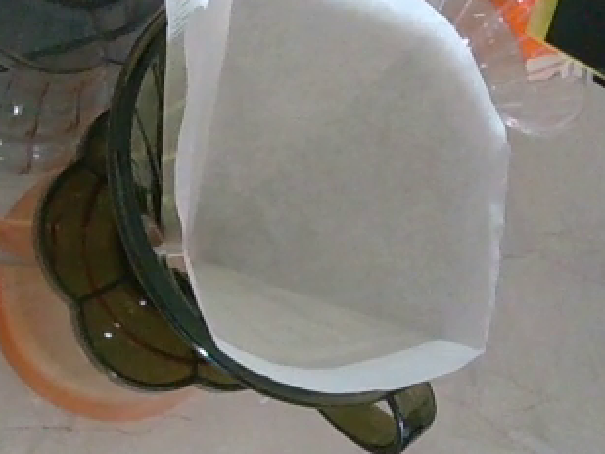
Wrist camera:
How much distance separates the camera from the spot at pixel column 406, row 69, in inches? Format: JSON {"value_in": 7.9}
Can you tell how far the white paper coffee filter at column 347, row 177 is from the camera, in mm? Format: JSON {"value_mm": 216}
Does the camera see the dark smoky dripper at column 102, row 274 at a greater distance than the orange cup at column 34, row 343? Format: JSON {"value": false}
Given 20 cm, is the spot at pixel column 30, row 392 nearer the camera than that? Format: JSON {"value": false}
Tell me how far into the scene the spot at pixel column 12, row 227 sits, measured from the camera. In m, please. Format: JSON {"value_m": 0.231}
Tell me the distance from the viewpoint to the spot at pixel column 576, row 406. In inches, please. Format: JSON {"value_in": 17.7}
